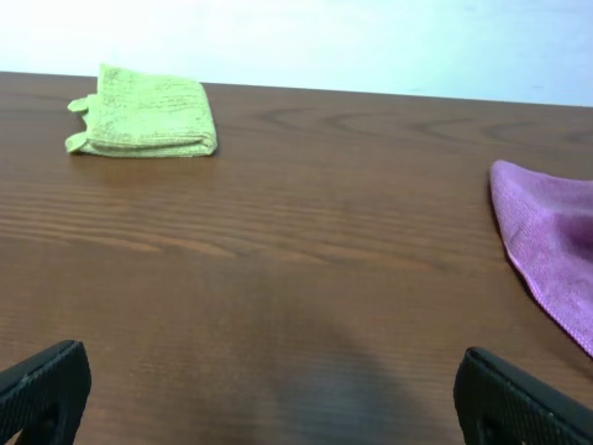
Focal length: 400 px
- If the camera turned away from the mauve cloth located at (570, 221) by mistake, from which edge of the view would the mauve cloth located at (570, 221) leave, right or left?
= right
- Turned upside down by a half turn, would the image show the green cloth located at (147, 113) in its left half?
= no
